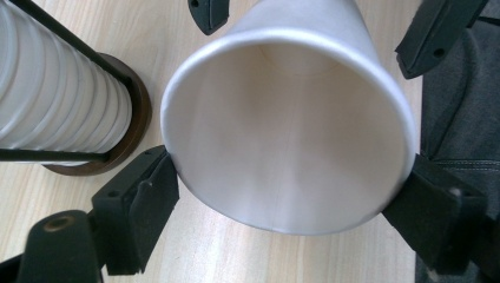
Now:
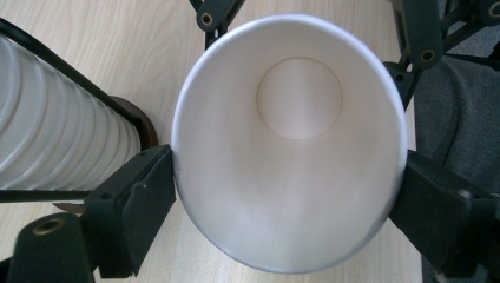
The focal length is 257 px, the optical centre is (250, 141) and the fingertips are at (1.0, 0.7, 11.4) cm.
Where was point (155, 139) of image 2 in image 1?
[147, 100]
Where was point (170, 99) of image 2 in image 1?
[162, 58]
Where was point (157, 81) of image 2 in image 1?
[147, 38]
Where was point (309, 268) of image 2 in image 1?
[306, 232]
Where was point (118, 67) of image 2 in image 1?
[105, 21]
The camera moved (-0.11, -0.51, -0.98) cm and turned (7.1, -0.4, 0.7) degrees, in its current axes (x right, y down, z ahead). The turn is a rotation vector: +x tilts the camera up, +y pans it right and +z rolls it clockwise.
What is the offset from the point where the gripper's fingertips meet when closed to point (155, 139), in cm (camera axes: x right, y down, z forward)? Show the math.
Match in image 1: (147, 100)
Lens distortion: small
With the camera's turn undone = (147, 100) rotated by (-7.1, 0.4, -0.7) degrees = (150, 133)
Shift in y = 133 − 139 = -6 px, too small to triangulate
Depth ≈ 23.3 cm
Right of the camera = (x − centre x) × depth ÷ focal length = (155 − 250) × 23.3 ÷ 257 = -8.6 cm
Down from the camera = (y − centre y) × depth ÷ focal length = (139 − 141) × 23.3 ÷ 257 = -0.2 cm
From the fingertips = (right, down, depth) − fingertips = (-8.6, -0.2, 23.3) − (1.0, 0.7, 11.4) = (-9.6, -0.9, 11.9) cm
Is that point where the fingertips would close? no
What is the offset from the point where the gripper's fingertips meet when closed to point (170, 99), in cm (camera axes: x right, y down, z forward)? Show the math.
Match in image 1: (162, 58)
Lens distortion: small
With the camera's turn undone = (162, 58) rotated by (-7.1, 0.4, -0.7) degrees = (166, 93)
Shift in y = 93 − 99 = -6 px, too small to triangulate
Depth ≈ 24.9 cm
Right of the camera = (x − centre x) × depth ÷ focal length = (170 − 250) × 24.9 ÷ 257 = -7.8 cm
Down from the camera = (y − centre y) × depth ÷ focal length = (99 − 141) × 24.9 ÷ 257 = -4.1 cm
From the fingertips = (right, down, depth) − fingertips = (-7.8, -4.1, 24.9) − (1.0, 0.7, 11.4) = (-8.8, -4.8, 13.5) cm
Is that point where the fingertips would close? no
